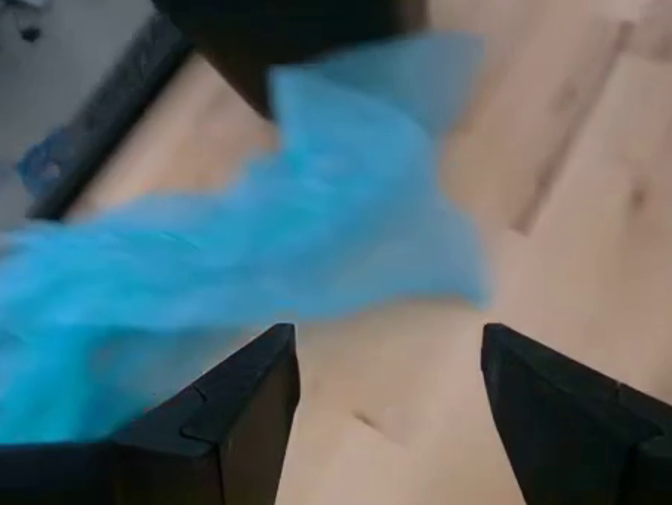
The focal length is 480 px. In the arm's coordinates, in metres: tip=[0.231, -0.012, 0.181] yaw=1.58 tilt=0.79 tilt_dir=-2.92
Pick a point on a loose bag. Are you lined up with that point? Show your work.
Loose bag: pixel (240, 274)
Where the gripper would land if lowered vertically: (433, 426)
Error right in the image ~ -0.092 m
Error up in the image ~ 0.070 m
Image right, in the arm's axes = (cos(yaw), sin(yaw)) = (cos(1.58), sin(1.58)) = (-0.009, 1.000)
Image up, in the arm's axes = (-sin(yaw), cos(yaw)) = (-1.000, -0.009)
Move = error right * image right + error up * image up = -0.092 * (-0.009, 1.000) + 0.070 * (-1.000, -0.009) = (-0.069, -0.093) m
New position = tip + move = (0.231, -0.012) + (-0.069, -0.093) = (0.162, -0.105) m
Length of the move = sqrt((-0.069)**2 + (-0.093)**2) = 0.116 m
Lined up (within 0.02 m)? 0.116 >= 0.02, so no
